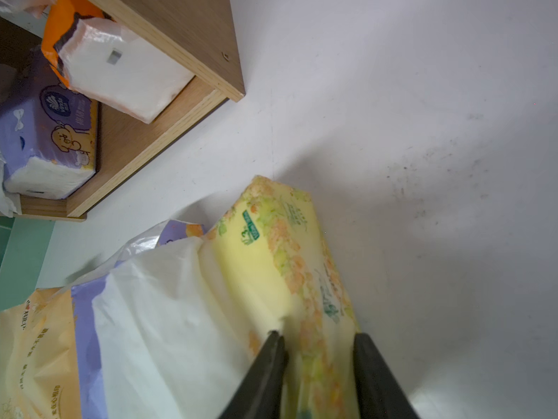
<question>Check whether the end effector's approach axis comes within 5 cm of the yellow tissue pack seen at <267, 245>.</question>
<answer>yes</answer>
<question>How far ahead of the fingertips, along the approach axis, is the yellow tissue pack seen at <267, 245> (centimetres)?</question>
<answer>About 1.8 cm along the axis.</answer>
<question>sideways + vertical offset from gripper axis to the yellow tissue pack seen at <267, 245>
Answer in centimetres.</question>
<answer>It's 1.9 cm to the left and 3.3 cm up in the gripper's frame.</answer>
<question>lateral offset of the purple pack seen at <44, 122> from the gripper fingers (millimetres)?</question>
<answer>272 mm to the left or so.</answer>
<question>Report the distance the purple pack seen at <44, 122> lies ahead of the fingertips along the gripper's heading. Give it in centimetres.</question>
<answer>18.6 cm forward.</answer>
